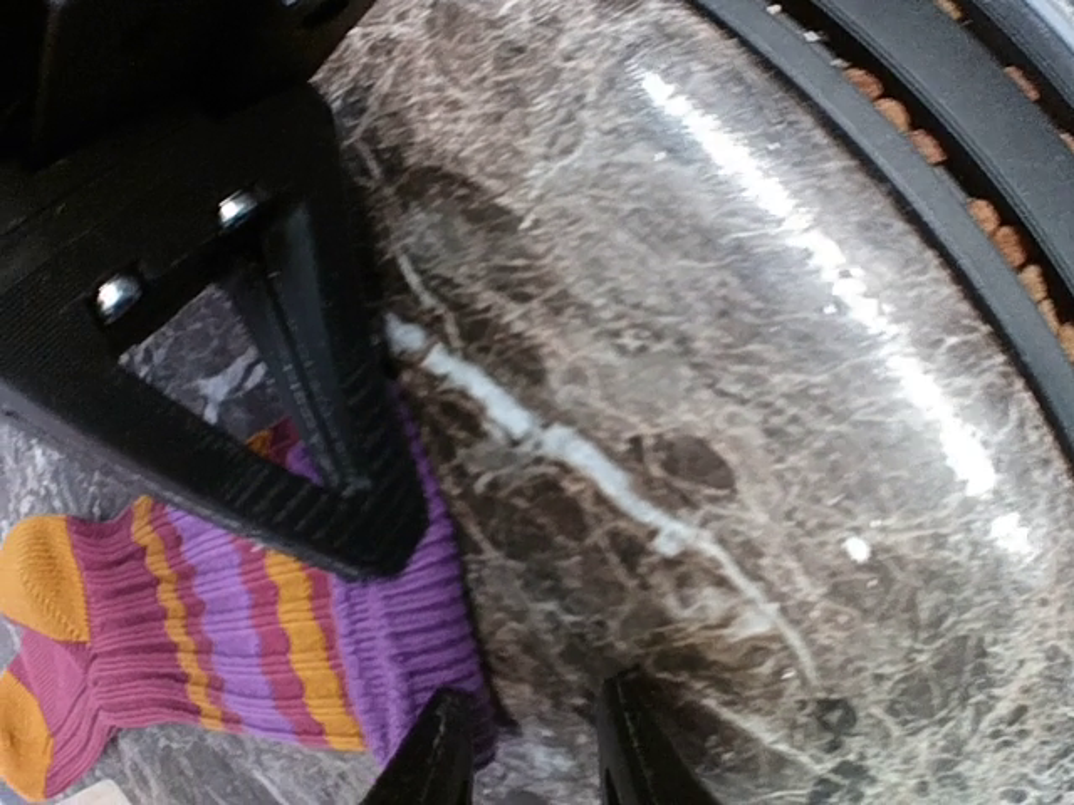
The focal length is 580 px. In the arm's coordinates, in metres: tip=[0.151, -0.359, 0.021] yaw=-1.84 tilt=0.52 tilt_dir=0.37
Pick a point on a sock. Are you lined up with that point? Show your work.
Sock: at (72, 730)
Spot straight below the gripper: (553, 685)
Offset right in the image ≈ -0.199 m
Offset up in the image ≈ -0.077 m
Image right, in the arm's axes = (cos(yaw), sin(yaw)) = (cos(-1.84), sin(-1.84)) = (-0.266, -0.964)
Image up, in the arm's axes = (-sin(yaw), cos(yaw)) = (0.964, -0.266)
Move = offset right × image right + offset up × image up = -0.199 × (-0.266, -0.964) + (-0.077) × (0.964, -0.266) = (-0.021, 0.212) m
Target = tip + move = (0.151, -0.359) + (-0.021, 0.212) = (0.130, -0.147) m
Distance to move = √((-0.021)² + 0.212²) = 0.213 m
Lined up (within 0.02 m)? 0.213 ≥ 0.02, so no
